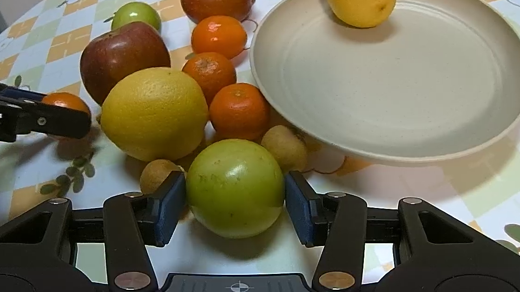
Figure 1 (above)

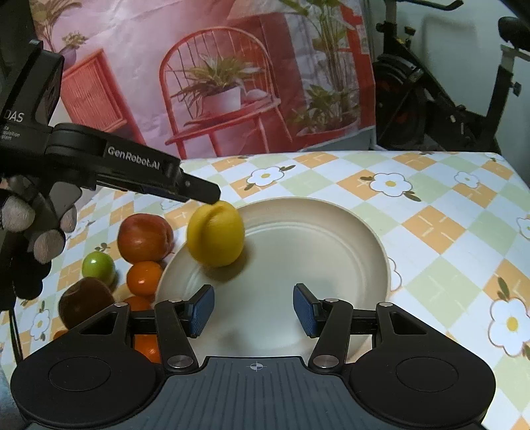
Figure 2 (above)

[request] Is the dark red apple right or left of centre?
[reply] Left.
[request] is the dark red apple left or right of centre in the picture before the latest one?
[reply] Left.
